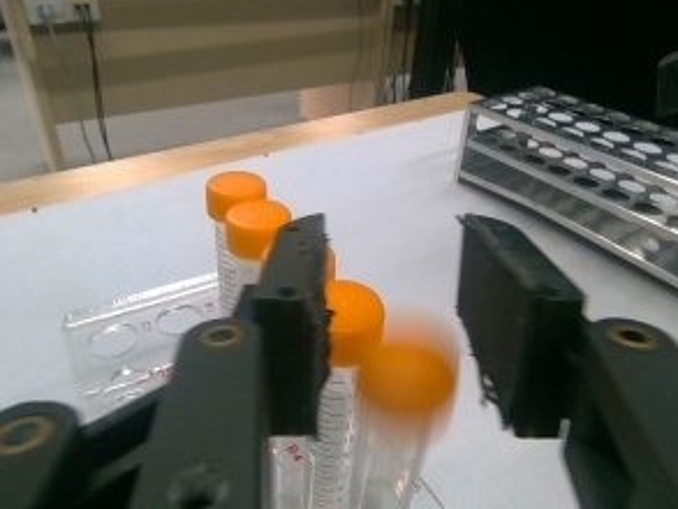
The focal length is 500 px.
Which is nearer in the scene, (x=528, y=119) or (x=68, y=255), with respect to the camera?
(x=68, y=255)

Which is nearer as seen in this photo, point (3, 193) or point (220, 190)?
point (220, 190)

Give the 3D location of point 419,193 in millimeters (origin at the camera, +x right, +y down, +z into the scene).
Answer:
(70, -53, 434)

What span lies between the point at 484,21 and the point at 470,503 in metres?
1.50

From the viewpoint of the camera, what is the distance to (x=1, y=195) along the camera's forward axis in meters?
0.43

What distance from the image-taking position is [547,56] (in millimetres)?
1279

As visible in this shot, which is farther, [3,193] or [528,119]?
[3,193]

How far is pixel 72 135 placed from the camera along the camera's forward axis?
5.006ft

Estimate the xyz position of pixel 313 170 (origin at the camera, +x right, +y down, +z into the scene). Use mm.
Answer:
(-23, -77, 460)

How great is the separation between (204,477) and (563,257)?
0.35 metres

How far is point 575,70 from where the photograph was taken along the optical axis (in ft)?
3.99

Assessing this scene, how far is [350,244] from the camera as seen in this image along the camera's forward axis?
0.36 m

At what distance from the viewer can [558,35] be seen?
123.4cm

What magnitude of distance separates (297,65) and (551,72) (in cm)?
82.4

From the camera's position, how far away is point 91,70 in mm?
1384

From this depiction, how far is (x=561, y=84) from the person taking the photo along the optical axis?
49.94 inches

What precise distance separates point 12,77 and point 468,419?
135.74 inches

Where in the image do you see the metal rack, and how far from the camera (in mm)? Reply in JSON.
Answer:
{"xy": [649, 204], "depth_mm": 343}
